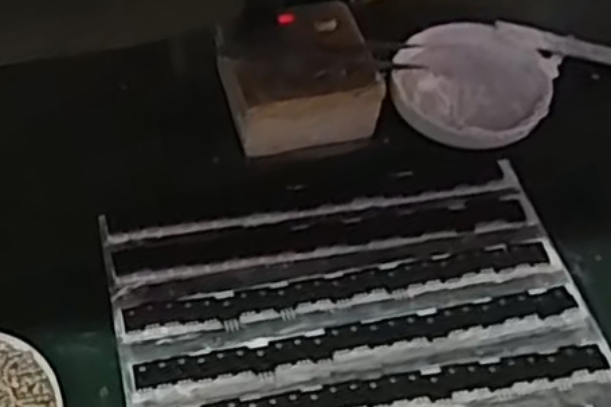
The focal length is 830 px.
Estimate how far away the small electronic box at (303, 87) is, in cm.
52.7
